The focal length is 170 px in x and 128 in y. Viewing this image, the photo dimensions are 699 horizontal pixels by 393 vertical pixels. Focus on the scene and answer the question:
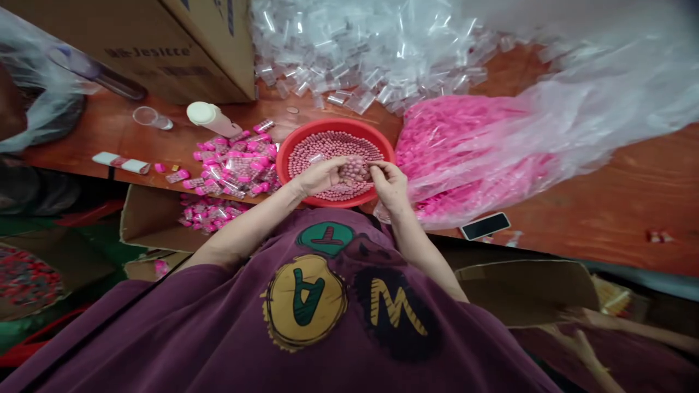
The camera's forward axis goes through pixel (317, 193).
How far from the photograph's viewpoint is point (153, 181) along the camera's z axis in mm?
587

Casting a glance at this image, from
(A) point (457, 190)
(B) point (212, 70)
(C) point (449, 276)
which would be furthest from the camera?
(A) point (457, 190)

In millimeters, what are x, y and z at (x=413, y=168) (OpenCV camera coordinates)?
(283, -98, 509)

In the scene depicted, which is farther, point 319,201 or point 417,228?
point 319,201

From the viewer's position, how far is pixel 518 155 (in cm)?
37.0

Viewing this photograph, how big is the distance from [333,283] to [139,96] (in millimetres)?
855

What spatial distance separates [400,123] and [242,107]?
521mm

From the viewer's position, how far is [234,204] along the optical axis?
77.6cm

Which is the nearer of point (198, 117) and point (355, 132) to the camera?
point (198, 117)

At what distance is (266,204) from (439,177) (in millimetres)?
439

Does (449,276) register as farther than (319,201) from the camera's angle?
No

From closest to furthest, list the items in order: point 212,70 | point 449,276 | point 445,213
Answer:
point 449,276
point 212,70
point 445,213

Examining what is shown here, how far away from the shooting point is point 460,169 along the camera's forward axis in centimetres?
42.2

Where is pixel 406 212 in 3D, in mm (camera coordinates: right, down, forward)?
(164, 47, 320)

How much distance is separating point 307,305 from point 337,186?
0.44m

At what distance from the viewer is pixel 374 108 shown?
0.57m

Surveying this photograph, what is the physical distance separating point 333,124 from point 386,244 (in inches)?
16.65

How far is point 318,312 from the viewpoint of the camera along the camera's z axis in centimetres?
14.7

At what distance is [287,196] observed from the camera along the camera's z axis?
0.32 metres

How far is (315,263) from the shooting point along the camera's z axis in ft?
0.60

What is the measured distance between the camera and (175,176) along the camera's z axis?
1.893ft

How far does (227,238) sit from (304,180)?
18.4 cm

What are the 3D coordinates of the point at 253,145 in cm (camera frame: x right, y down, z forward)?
(-19.3, -19.3, 51.7)
